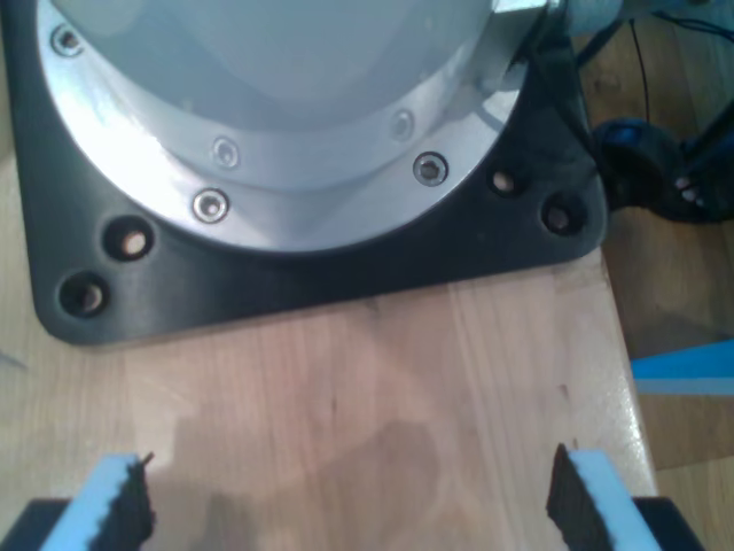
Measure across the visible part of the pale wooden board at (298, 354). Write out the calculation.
True size ≈ 15.8 cm
Edge pixels: (12, 354), (625, 354)
Apparent size = 625 - 12 = 613 px
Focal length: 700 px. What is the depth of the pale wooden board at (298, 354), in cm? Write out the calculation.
Distance from the camera = focal length · true size / apparent size = 700 · 15.8 / 613 = 18.0 cm
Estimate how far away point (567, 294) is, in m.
0.187
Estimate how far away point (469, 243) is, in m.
0.185
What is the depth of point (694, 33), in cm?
110.8
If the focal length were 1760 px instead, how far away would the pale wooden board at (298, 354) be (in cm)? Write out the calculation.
Distance from the camera = focal length · true size / apparent size = 1760 · 15.8 / 613 = 45.4 cm
